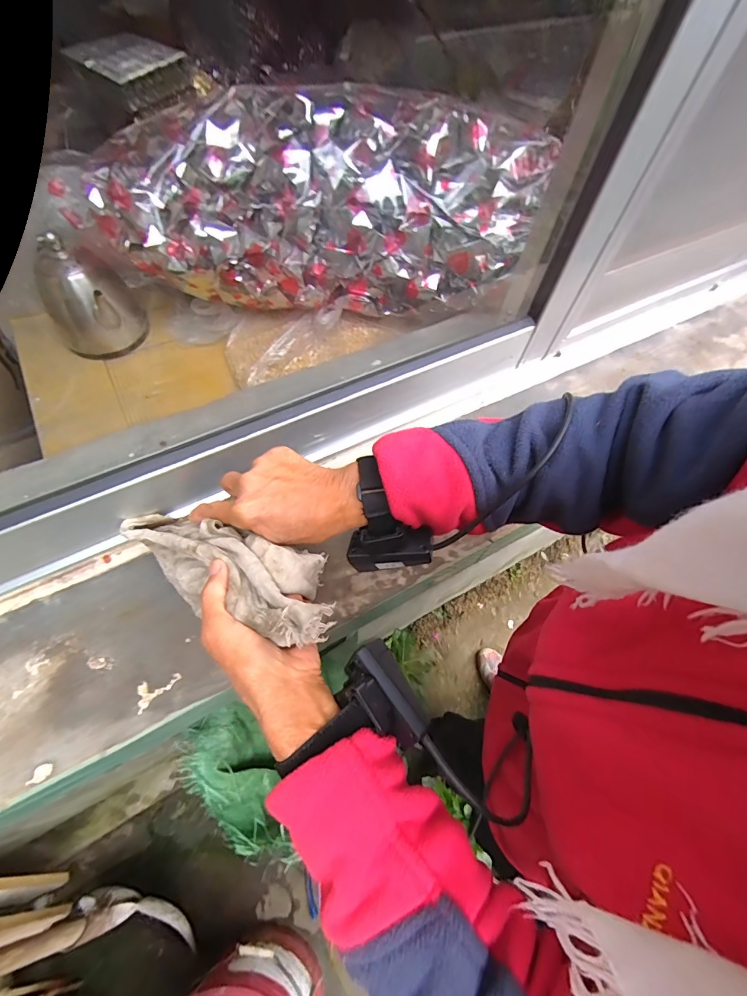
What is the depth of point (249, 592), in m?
0.307
